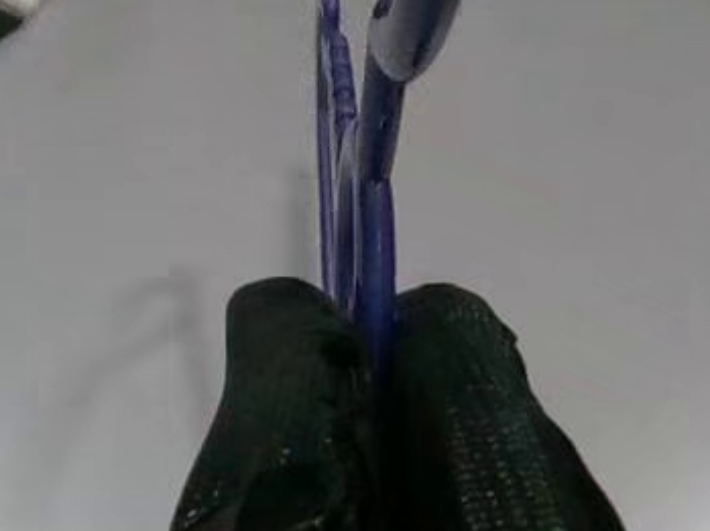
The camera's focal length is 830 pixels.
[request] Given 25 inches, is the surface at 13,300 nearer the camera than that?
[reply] yes
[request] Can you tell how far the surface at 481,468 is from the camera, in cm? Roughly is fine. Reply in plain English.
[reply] The surface at 481,468 appears at a camera distance of 7 centimeters.
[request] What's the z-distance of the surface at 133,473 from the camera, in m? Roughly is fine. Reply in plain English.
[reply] The range from the camera to the surface at 133,473 is 0.22 meters.
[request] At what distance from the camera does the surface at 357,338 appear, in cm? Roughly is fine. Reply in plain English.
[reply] From the viewpoint of this photo, the surface at 357,338 is 8 centimeters away.
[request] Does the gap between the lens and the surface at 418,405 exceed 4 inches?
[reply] no
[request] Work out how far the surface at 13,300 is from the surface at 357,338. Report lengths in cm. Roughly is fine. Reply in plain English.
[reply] From the surface at 13,300 to the surface at 357,338 it is 23 centimeters.
